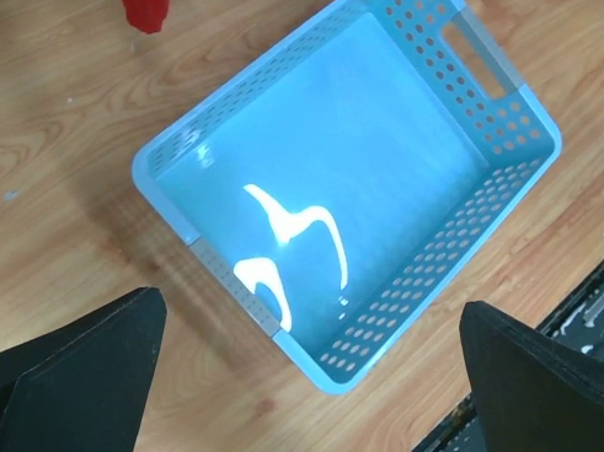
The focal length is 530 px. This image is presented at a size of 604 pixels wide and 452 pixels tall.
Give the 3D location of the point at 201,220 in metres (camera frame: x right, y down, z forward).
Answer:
(-0.079, -0.004, 0.420)

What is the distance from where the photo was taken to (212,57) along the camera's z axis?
44.3 cm

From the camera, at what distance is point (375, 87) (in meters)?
0.487

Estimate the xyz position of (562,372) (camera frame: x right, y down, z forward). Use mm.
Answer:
(44, 25, 88)

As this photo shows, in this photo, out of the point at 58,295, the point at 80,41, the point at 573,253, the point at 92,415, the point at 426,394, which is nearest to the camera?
the point at 92,415

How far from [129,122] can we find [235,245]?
0.412 feet

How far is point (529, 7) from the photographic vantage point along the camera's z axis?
56.4cm

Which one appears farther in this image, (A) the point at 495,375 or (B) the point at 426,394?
(B) the point at 426,394

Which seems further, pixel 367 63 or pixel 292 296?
pixel 367 63

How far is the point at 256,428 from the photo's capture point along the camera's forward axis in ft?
1.361

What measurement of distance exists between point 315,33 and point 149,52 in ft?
0.437

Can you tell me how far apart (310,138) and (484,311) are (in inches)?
13.65

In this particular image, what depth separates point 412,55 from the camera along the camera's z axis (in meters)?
0.493

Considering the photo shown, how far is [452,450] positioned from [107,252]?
341 millimetres

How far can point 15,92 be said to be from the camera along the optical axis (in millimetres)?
390

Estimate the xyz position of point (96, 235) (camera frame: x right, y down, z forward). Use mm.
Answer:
(-153, 7, 396)

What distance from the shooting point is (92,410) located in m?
0.103

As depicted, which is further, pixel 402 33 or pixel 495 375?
pixel 402 33

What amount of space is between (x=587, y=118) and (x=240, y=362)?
45.0 centimetres

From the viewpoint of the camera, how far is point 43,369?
8.7 centimetres

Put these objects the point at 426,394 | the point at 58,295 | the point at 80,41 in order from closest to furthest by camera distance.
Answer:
the point at 58,295
the point at 80,41
the point at 426,394

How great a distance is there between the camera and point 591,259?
1.800 ft

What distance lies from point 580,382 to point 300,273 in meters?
0.361
